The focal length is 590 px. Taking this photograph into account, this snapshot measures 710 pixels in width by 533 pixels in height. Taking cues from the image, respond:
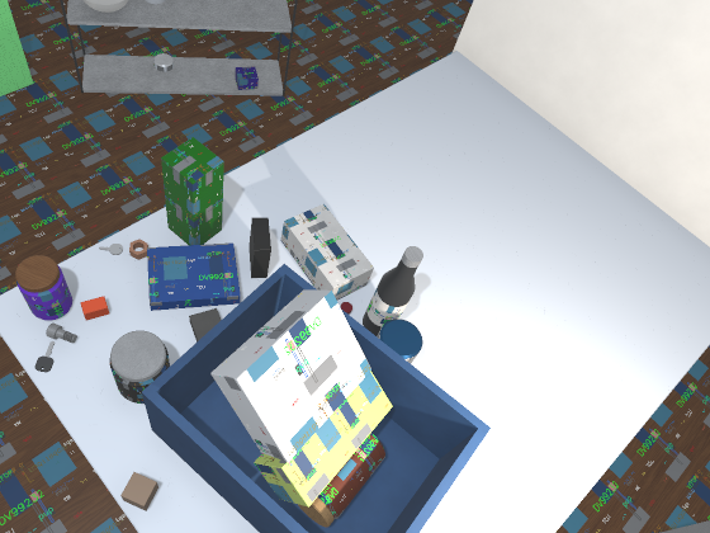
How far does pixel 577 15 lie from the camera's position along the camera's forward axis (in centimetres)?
136.5

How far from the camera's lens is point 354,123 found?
139.9 centimetres

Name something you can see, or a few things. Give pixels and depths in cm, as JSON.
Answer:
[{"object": "block", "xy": [94, 307], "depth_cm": 98.1}, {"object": "jar", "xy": [43, 287], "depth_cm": 89.6}, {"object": "box", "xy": [193, 276], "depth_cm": 105.3}]

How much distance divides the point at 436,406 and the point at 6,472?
4.477 ft

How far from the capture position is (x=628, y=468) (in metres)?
2.013

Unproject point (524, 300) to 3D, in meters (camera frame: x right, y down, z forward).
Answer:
(0.339, 0.069, 1.219)

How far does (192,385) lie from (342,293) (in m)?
0.346

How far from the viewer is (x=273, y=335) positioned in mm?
794

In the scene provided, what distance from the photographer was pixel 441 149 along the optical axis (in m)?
1.412

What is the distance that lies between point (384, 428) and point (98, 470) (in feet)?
1.538

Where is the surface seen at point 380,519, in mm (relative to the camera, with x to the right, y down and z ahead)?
(41, 400, 916)

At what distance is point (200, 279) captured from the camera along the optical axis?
1052 millimetres

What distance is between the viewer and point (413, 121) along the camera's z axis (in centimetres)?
144.5

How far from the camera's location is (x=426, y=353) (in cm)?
110.3

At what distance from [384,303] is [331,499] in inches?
13.06
